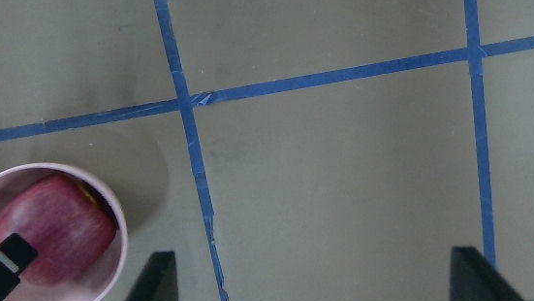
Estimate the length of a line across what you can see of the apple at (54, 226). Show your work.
True span ≈ 7.6 cm
Opposite edges: (26, 189), (86, 268)
Apparent span = sqrt((86 - 26)^2 + (268 - 189)^2) = 99 px
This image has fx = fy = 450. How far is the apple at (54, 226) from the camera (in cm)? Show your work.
Depth = focal length * true span / apparent span = 450 * 7.6 / 99 = 34.5 cm
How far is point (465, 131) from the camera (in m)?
0.369
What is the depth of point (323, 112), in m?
0.365
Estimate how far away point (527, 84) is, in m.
0.361
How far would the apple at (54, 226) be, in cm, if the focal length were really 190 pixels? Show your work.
Depth = focal length * true span / apparent span = 190 * 7.6 / 99 = 14.6 cm
